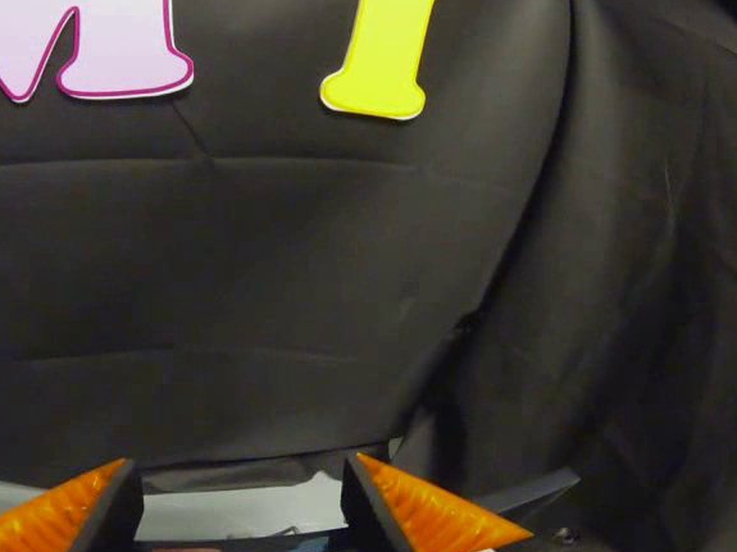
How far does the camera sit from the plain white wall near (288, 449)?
not in view
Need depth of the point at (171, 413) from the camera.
about 62.4 centimeters
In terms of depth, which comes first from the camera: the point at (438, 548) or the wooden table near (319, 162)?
wooden table not visible
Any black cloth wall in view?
yes
